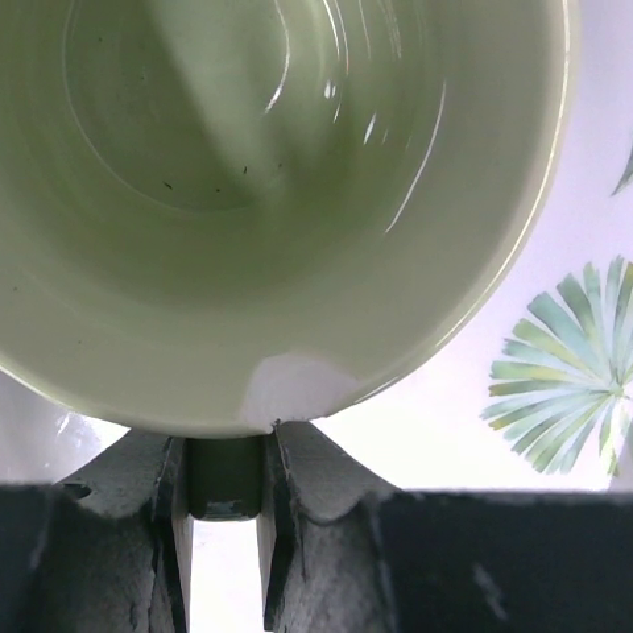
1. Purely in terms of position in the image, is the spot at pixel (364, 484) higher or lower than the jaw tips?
In the image, the spot at pixel (364, 484) appears lower than the jaw tips.
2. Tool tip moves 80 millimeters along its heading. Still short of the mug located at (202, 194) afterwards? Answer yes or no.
no
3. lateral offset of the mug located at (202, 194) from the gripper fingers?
My estimate is 6 millimeters to the left.
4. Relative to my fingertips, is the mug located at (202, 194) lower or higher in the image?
The mug located at (202, 194) is higher in the image.
